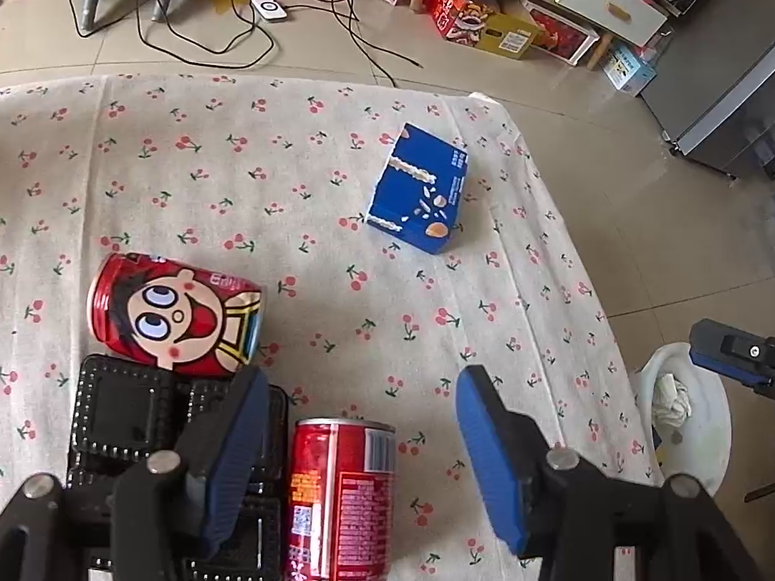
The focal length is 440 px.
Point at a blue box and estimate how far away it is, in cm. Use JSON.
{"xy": [416, 198], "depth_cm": 29.9}
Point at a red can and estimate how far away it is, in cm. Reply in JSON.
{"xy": [341, 498], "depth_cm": 17.5}
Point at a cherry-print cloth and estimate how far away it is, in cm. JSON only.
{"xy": [229, 204], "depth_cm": 27.7}
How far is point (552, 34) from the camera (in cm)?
121.8
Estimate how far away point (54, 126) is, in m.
0.251
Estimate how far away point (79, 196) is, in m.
0.238
